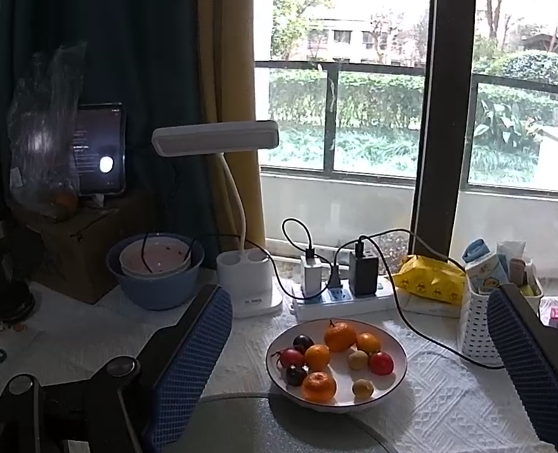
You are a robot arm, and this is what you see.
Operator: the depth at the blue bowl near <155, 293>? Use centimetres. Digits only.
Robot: 57.2
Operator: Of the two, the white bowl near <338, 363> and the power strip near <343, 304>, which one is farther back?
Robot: power strip
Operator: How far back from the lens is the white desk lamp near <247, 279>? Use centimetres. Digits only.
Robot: 63.3
